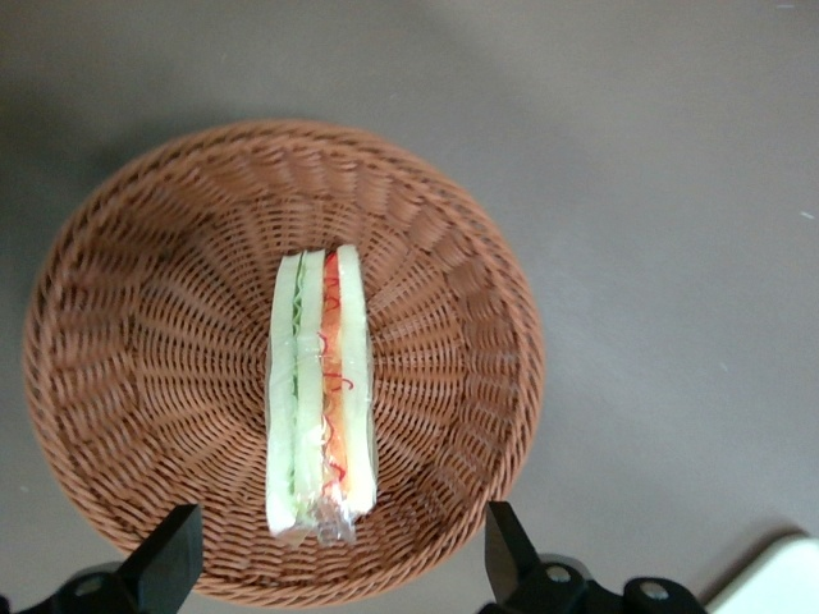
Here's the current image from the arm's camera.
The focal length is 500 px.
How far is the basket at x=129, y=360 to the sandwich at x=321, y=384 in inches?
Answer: about 5.8 inches
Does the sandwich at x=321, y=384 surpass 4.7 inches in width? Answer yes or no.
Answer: no
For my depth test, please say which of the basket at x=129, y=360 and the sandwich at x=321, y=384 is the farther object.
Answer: the basket
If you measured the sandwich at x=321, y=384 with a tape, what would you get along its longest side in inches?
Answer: about 6.2 inches
